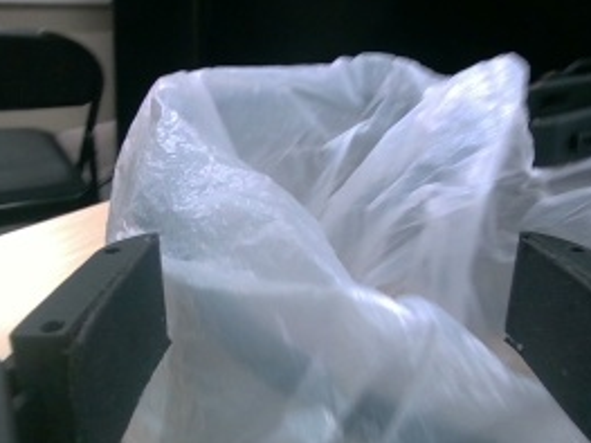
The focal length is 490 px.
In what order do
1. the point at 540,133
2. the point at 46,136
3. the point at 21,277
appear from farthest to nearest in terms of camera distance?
the point at 46,136 > the point at 21,277 > the point at 540,133

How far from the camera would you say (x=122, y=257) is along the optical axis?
0.285 ft

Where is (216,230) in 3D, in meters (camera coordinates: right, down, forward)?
(-0.020, 0.002, 0.124)

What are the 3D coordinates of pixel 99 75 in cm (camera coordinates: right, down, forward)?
(-40.9, -30.5, 102.0)

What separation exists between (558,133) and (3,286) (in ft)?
1.61

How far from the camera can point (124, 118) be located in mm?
1672

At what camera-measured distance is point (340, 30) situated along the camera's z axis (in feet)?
4.73

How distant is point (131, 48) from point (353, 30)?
2.328ft

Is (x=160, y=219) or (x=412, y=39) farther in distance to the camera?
(x=412, y=39)

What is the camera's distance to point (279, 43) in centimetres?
157.3

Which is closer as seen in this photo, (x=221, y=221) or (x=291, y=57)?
(x=221, y=221)

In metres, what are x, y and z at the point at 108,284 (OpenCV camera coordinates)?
(-0.030, 0.010, 0.078)

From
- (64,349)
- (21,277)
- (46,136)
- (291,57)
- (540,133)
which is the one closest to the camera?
(64,349)

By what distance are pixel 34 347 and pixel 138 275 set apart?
2.5 centimetres

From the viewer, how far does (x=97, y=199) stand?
1.20m

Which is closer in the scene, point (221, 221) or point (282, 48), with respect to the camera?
point (221, 221)

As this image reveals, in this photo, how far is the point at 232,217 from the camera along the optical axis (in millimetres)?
126

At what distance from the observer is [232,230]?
0.12 meters

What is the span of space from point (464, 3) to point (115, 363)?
135.0 centimetres

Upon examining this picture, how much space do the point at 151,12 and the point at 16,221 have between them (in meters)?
0.82

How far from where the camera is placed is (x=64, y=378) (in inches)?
2.51

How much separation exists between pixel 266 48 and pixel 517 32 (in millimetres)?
776

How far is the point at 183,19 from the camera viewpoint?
1552 millimetres
